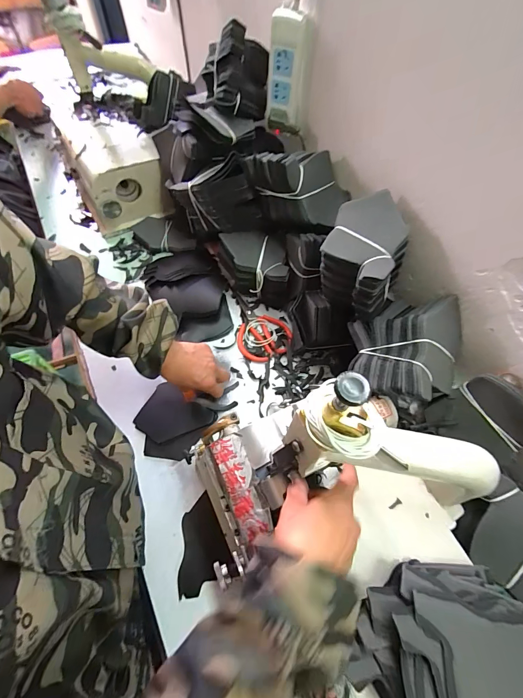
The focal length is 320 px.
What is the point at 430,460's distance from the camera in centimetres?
29.8

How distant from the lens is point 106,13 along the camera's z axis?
6.093 feet

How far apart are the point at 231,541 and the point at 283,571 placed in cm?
24.9

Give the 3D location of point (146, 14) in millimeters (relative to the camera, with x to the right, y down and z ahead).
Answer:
(-375, -1097, 1065)

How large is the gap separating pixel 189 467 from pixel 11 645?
0.327m

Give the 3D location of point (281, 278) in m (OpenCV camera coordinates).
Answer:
(0.038, -0.131, 0.608)

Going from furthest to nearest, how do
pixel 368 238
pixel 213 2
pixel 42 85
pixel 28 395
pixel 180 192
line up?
pixel 42 85
pixel 213 2
pixel 180 192
pixel 368 238
pixel 28 395

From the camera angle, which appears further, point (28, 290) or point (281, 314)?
point (281, 314)

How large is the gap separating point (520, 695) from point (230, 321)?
1.960ft

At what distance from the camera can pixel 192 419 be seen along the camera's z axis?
1.824 feet

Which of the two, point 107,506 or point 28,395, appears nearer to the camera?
point 28,395

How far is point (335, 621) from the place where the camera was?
0.853 ft

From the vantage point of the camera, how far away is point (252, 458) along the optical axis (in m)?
0.402

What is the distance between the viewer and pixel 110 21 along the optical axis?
1840 millimetres

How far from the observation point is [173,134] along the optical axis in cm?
62.4

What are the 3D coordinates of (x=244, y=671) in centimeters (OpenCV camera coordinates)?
(-1.2, 21.9, 22.0)

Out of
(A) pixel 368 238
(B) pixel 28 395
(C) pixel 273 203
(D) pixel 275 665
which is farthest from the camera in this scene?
(C) pixel 273 203

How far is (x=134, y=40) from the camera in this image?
1.276 meters

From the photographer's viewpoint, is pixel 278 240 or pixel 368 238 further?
pixel 278 240

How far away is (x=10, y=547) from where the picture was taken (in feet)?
0.707

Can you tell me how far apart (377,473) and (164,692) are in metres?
0.283

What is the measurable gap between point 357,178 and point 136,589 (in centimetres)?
74.8

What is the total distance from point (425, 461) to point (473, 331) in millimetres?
261
